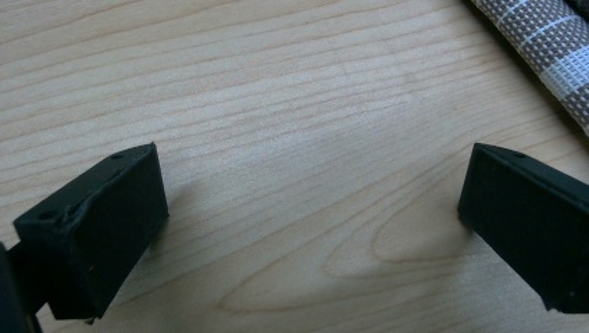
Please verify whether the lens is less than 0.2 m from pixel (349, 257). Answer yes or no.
yes
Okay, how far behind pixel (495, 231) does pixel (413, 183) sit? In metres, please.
The gap is 0.027 m.
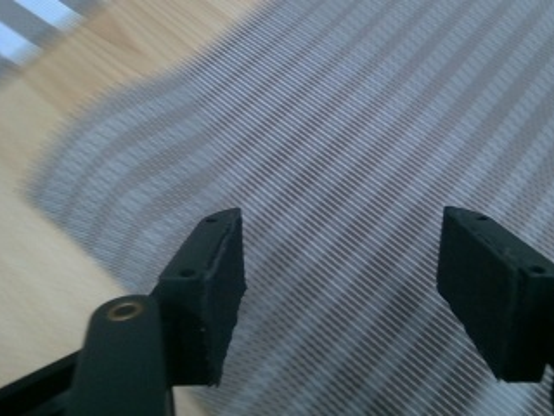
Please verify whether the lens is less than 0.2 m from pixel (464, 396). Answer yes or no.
yes
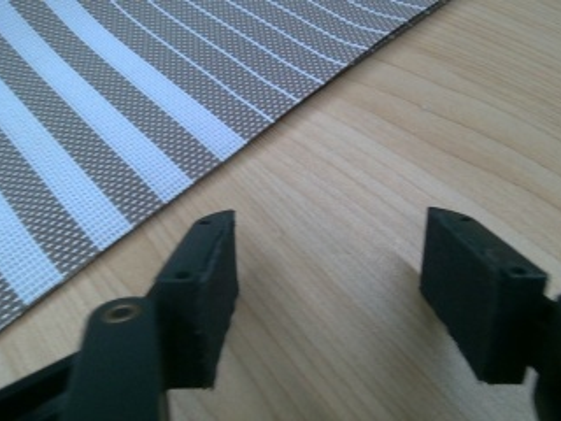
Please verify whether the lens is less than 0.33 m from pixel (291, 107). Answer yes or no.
yes
